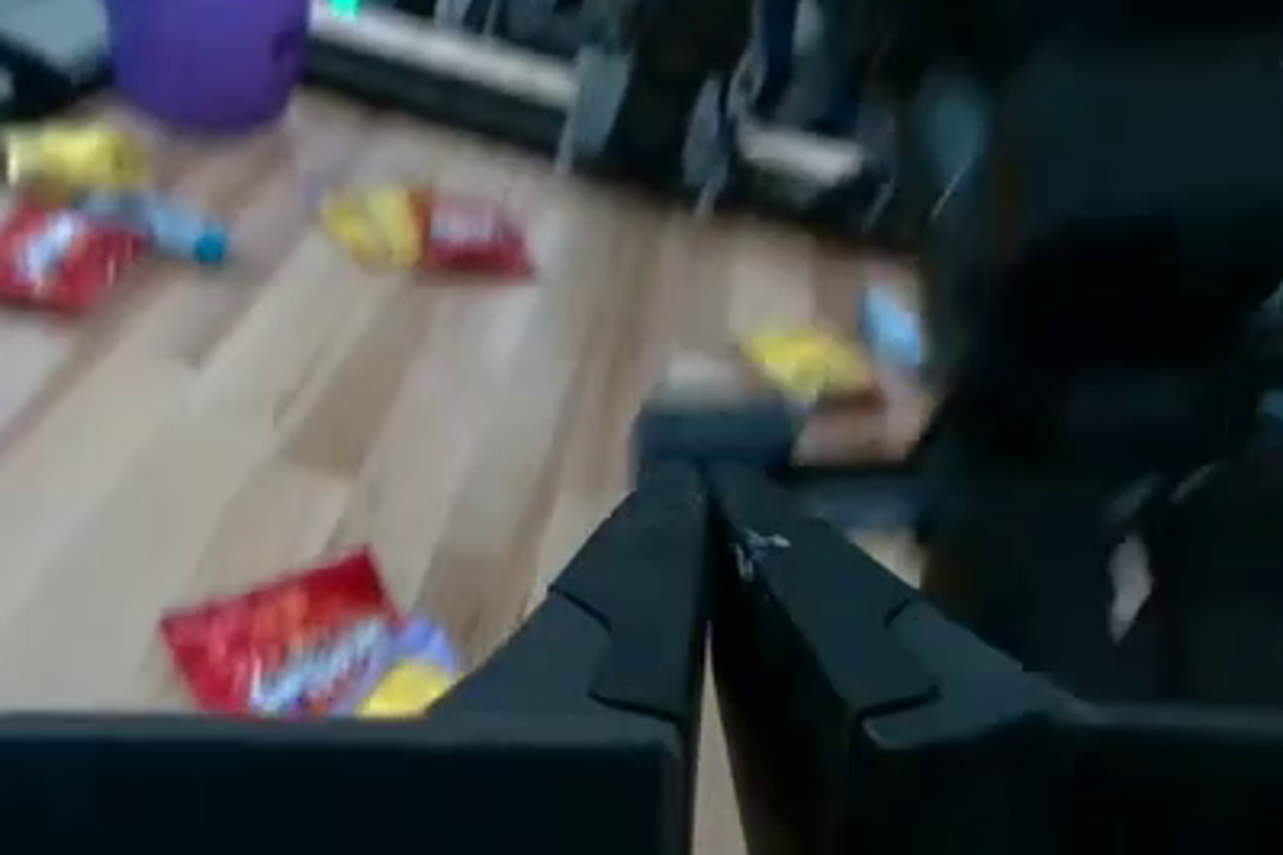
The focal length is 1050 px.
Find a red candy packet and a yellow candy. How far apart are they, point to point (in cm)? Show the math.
Red candy packet: pixel (278, 647), depth: about 37.4 cm
Yellow candy: pixel (815, 368), depth: about 61.2 cm
Gap in the image plane: about 25.6 cm
Depth gap = 61.2 - 37.4 = 23.8 cm
Total distance = sqrt(gap in the image plane^2 + depth gap^2) = sqrt(25.6^2 + 23.8^2) = 35.0 cm
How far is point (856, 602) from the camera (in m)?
0.073
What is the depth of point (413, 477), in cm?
47.3
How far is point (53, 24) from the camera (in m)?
2.717
